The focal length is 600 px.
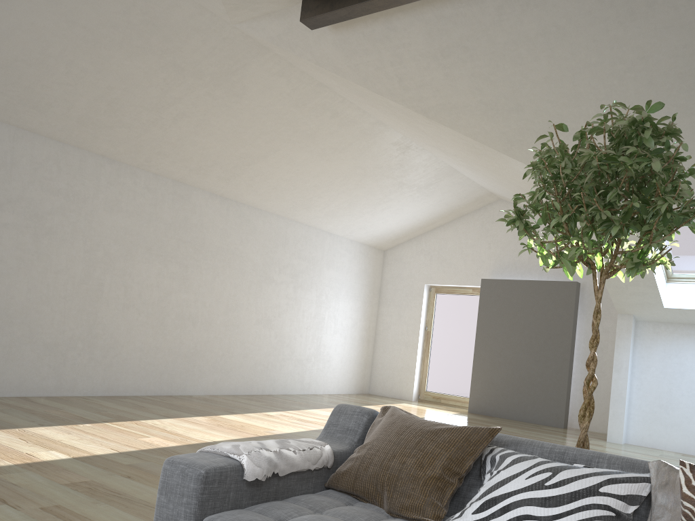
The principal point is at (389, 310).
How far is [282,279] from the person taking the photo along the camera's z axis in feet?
31.0

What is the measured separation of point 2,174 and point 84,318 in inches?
67.9

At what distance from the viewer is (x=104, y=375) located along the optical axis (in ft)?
23.3

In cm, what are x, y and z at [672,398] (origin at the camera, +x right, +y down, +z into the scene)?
(367, 114, 780)

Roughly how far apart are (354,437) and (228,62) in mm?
4783

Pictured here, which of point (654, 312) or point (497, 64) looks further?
point (654, 312)

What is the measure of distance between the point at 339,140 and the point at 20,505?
227 inches

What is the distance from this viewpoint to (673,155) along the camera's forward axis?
2.15m

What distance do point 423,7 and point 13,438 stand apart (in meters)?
4.42

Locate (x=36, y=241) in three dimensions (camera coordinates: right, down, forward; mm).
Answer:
(-3745, -737, 6406)

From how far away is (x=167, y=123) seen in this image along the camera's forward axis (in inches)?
261

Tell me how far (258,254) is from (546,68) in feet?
17.7

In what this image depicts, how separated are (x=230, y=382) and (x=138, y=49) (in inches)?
184

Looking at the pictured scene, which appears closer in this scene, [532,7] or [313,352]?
[532,7]

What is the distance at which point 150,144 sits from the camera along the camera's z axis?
691cm

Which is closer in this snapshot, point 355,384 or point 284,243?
point 284,243

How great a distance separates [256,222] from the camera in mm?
8936

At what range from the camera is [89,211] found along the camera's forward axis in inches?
270

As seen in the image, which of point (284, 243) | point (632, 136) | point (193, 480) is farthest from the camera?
point (284, 243)

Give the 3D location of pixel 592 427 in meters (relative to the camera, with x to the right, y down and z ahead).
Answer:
(3.08, 1.78, 9.14)

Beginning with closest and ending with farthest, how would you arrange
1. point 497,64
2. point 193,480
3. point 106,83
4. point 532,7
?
point 193,480
point 532,7
point 497,64
point 106,83

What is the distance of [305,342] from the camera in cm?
995

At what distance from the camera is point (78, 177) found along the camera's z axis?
6728mm
